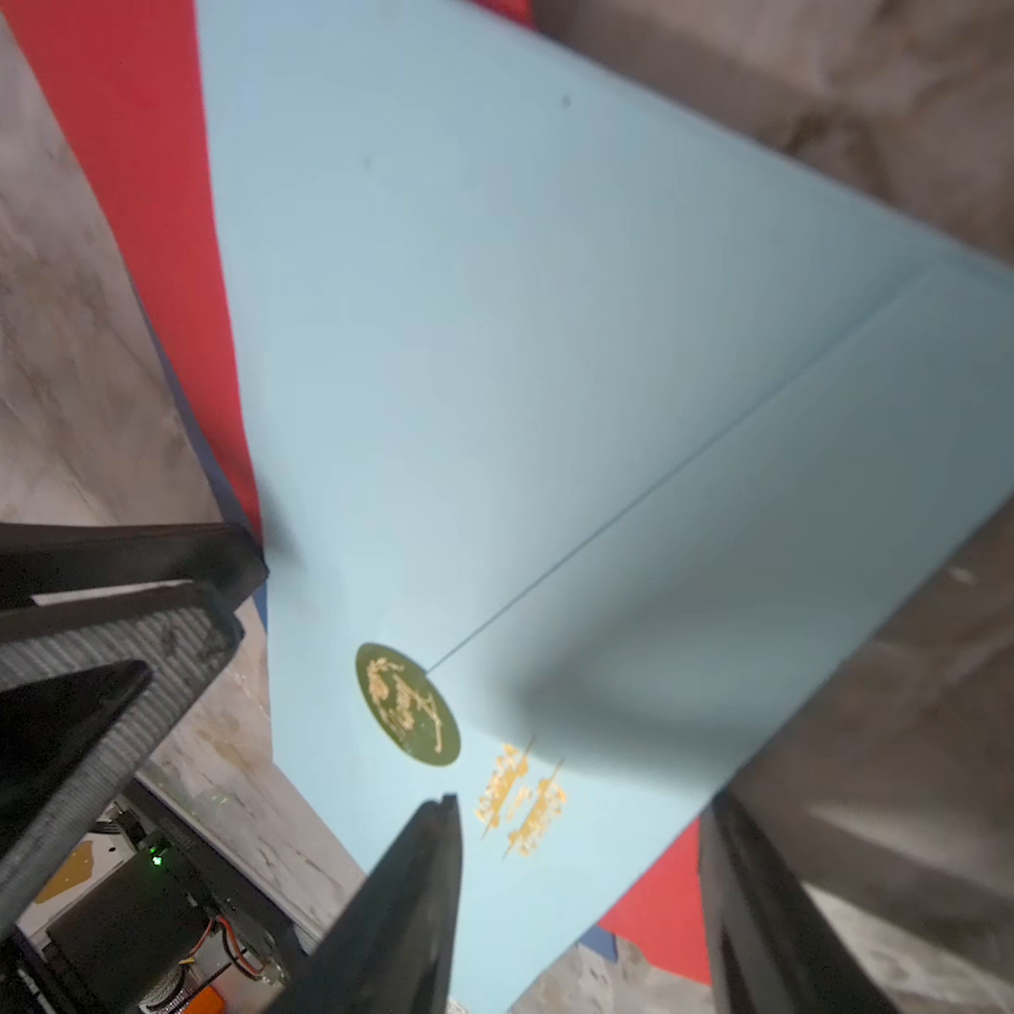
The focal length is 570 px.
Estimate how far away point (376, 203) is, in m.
0.075
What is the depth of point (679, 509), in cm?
7.4
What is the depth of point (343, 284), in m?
0.085
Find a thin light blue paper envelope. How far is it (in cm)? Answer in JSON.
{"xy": [646, 403], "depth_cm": 6.9}
